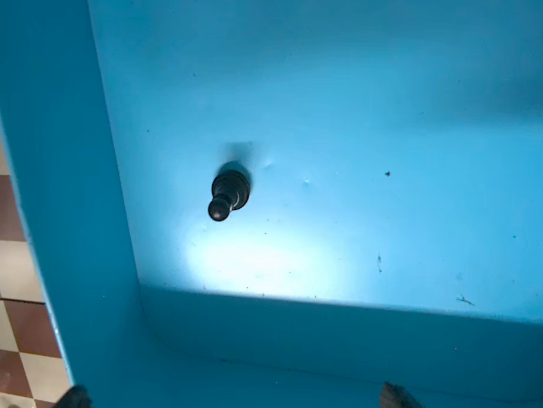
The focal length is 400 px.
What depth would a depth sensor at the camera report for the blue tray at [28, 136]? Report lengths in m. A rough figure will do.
0.12
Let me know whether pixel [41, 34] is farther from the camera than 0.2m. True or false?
False
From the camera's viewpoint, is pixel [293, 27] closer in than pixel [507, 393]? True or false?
True
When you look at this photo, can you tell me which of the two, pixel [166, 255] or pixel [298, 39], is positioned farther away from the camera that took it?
pixel [166, 255]
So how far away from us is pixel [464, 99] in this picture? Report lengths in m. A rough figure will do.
0.14
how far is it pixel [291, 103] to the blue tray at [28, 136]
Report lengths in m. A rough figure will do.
0.09
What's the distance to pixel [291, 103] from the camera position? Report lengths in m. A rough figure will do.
0.15
